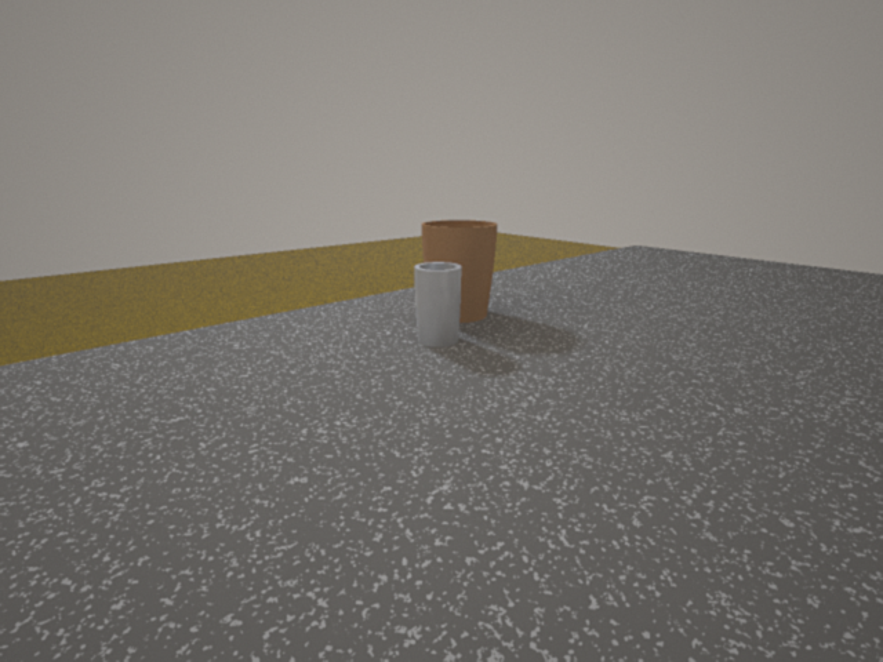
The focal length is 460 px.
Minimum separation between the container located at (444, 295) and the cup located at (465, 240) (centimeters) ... 2.7 centimetres
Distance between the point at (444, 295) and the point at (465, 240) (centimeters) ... 7.8 centimetres
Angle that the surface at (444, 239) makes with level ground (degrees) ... 88°
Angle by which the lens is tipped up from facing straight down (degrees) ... 71°
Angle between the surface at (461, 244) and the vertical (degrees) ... 3°
